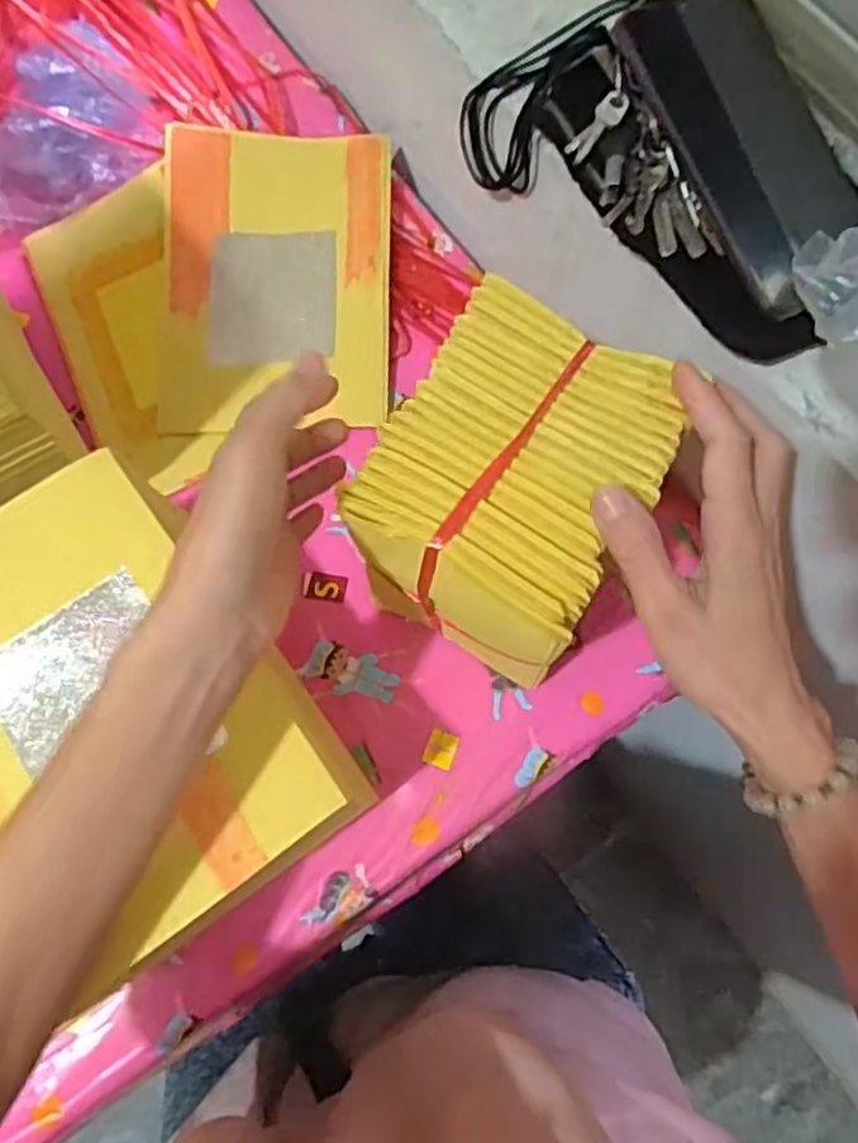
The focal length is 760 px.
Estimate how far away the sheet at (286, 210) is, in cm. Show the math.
Edges: (218, 130), (218, 433)
Real size ~ 21.5 cm
Apparent size = 433 - 130 = 303 px
Depth = focal length * real size / apparent size = 760 * 21.5 / 303 = 53.9 cm
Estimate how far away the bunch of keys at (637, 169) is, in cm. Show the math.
Edges: (614, 62), (722, 253)
Real size ~ 11.1 cm
Apparent size = sqrt((722 - 614)**2 + (253 - 62)**2) = 219 px
Depth = focal length * real size / apparent size = 760 * 11.1 / 219 = 38.5 cm
